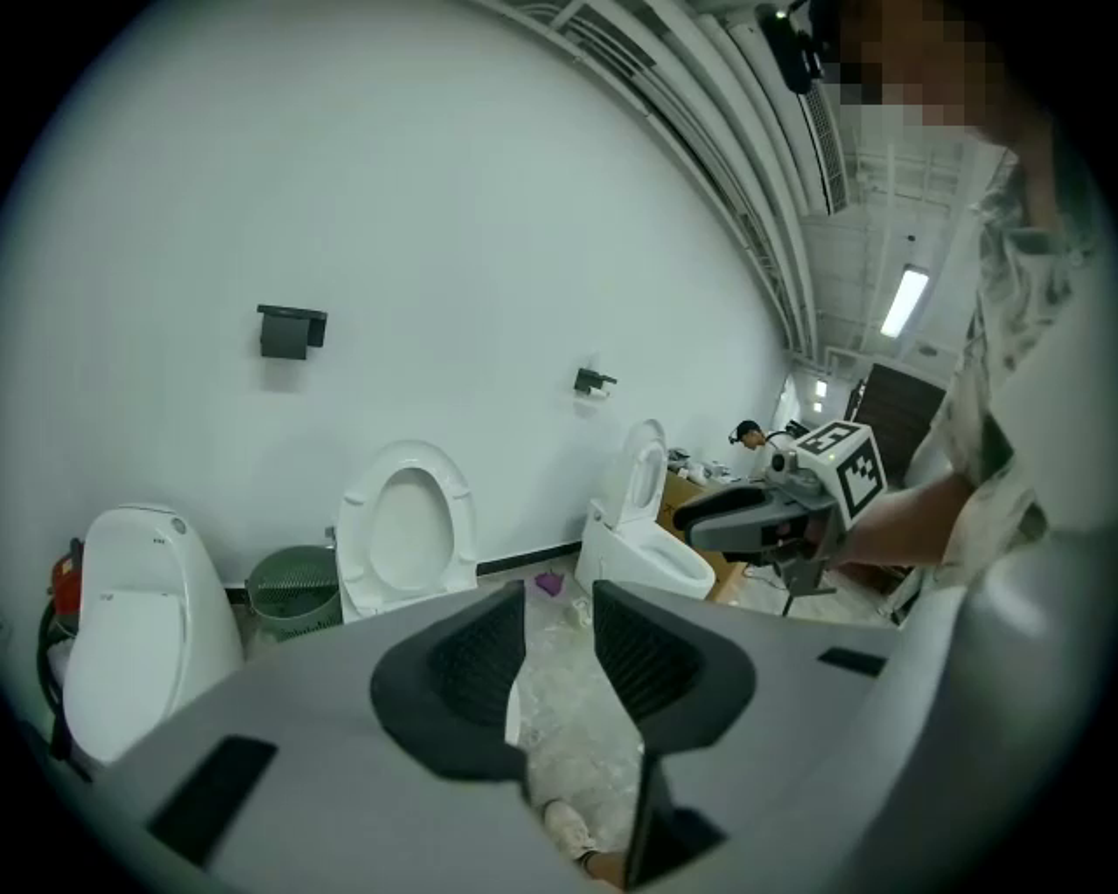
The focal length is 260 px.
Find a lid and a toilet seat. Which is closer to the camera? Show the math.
Lid: pixel (634, 486), depth ≈ 128.2 cm
Toilet seat: pixel (406, 517), depth ≈ 62.6 cm
Depths: 62.6 < 128.2
Closer to the camera: toilet seat
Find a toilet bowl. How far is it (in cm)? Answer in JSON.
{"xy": [626, 547], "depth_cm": 119.4}
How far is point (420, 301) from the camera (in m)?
0.744
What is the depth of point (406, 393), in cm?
83.0
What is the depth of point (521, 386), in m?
1.077
